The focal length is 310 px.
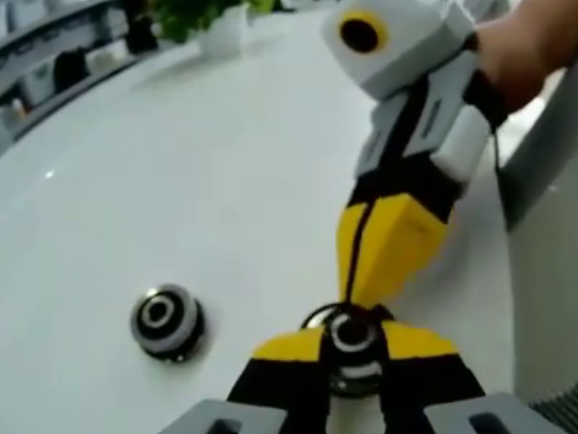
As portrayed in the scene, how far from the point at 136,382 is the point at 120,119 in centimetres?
49.8

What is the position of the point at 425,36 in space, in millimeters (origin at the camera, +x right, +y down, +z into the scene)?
(65, -89, 122)

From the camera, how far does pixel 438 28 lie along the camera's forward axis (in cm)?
11.6

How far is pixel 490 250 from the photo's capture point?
0.16m

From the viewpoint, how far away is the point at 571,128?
0.14m

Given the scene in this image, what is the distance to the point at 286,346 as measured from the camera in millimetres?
98

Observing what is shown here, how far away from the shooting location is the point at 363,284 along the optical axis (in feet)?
0.39

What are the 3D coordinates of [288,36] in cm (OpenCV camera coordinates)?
(-2.1, -52.9, 80.6)

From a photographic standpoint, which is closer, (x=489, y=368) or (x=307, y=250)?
(x=489, y=368)

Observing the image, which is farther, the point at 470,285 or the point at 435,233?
the point at 470,285

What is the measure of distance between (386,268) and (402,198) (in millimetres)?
28

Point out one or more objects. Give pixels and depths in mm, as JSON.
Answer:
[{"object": "held wheel", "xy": [351, 337], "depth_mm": 122}]

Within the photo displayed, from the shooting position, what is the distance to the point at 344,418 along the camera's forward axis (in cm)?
11.3

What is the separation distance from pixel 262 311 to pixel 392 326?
0.262ft

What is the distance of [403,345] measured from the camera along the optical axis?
0.09 metres

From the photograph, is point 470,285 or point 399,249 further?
point 470,285

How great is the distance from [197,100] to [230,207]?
0.31 metres

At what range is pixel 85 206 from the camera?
28.8 centimetres
